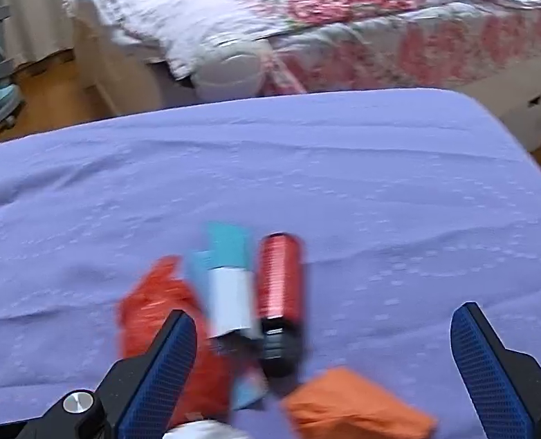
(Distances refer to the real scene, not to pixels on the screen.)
Operator: What distance is there between the point at (490, 108) and the point at (259, 424)?
Robot: about 108.3 centimetres
Operator: I need to know: is the point at (16, 380) nearer the camera than the point at (490, 108) is? True or false?
Robot: true
Operator: Of the point at (351, 86) and the point at (206, 367), which lies nearer to the camera?
Robot: the point at (206, 367)
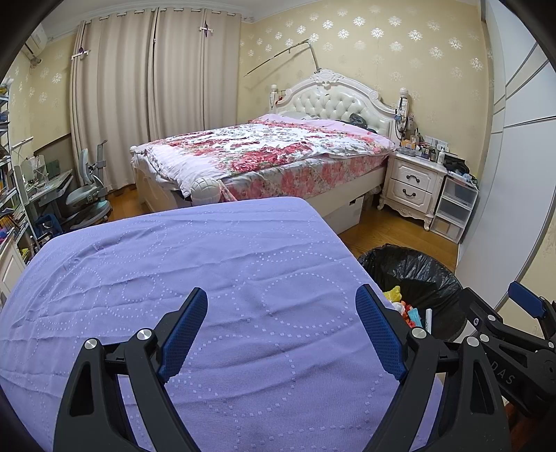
Operator: What distance is there between the point at (293, 349) and the point at (231, 222)?
Robot: about 26.9 centimetres
Operator: I need to know: is the point at (387, 172) nearer the camera than the point at (260, 81) is? True or false?
Robot: true
Operator: Of the point at (160, 201) and the point at (363, 78), which lies nearer to the camera?
Robot: the point at (160, 201)
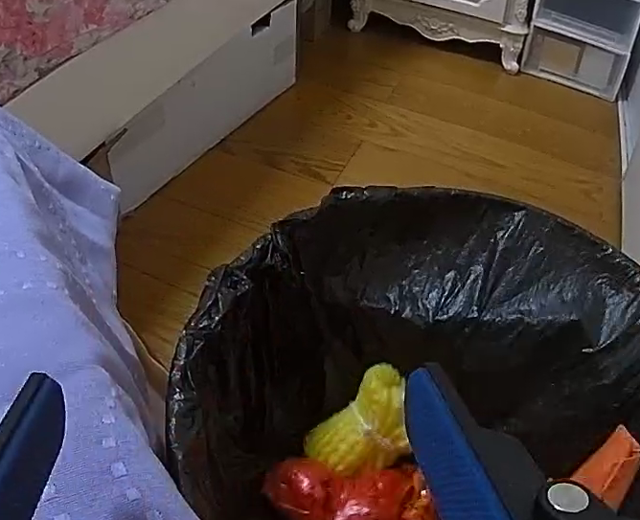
Operator: What distance is there between the point at (239, 127) and the point at (255, 50)?
Robot: about 18.8 centimetres
Operator: I need to know: is the point at (465, 195) nearer the camera than the point at (131, 130) is? True or false?
Robot: true
Operator: Of the point at (128, 259) and the point at (528, 435), which lies nearer to the camera?
Robot: the point at (528, 435)
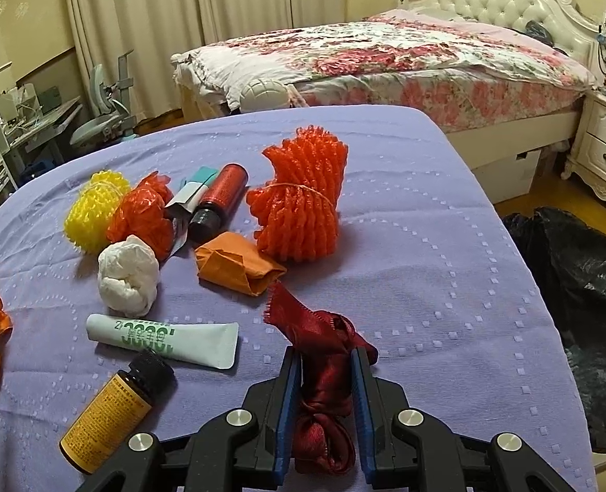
Operator: What distance is there between the point at (318, 390) and the point at (154, 117)?
Robot: about 307.4 centimetres
Operator: I need to know: is the point at (107, 202) nearer the camera than the point at (194, 103) is? True or false?
Robot: true
Operator: Of the point at (470, 243) and the point at (154, 117), which lies nearer to the camera?
Robot: the point at (470, 243)
